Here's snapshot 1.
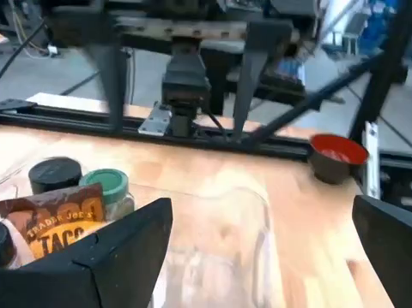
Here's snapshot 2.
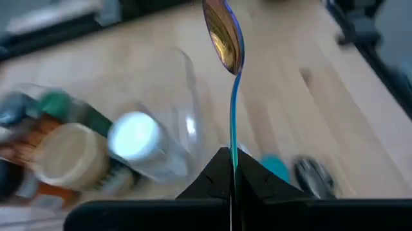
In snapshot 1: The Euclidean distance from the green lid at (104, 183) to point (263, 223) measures 23.2 cm.
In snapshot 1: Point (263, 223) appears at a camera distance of 40.5 cm.
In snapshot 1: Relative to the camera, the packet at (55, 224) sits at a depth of 25.5 cm.
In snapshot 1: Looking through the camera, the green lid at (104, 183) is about 28.4 cm away.
